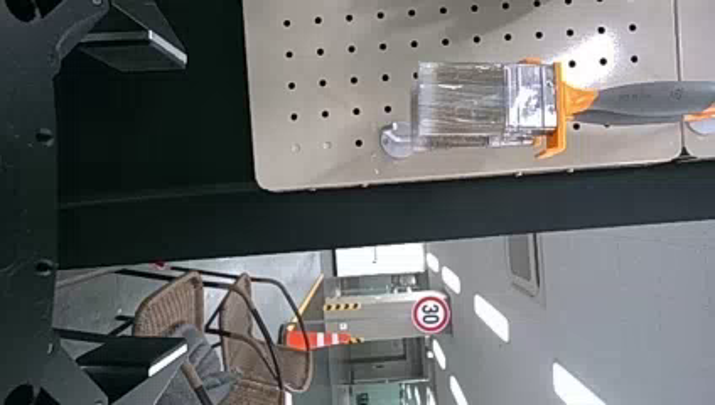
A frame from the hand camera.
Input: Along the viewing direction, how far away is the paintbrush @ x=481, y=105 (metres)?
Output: 0.246 metres.
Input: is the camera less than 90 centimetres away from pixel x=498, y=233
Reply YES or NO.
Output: YES.
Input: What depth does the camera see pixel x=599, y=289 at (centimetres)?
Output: 242.6 centimetres.
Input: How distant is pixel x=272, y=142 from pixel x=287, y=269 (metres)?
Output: 4.618 metres.
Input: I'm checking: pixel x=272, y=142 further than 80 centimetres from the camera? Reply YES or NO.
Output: NO.
